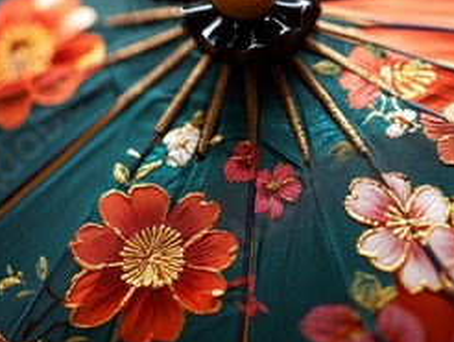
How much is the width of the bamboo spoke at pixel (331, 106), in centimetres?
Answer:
0.4 cm
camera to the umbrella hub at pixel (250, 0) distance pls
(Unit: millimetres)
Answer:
415 mm
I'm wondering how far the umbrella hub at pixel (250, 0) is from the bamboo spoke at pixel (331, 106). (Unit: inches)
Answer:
1.7 in
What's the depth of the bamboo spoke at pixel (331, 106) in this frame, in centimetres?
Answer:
42.2 cm
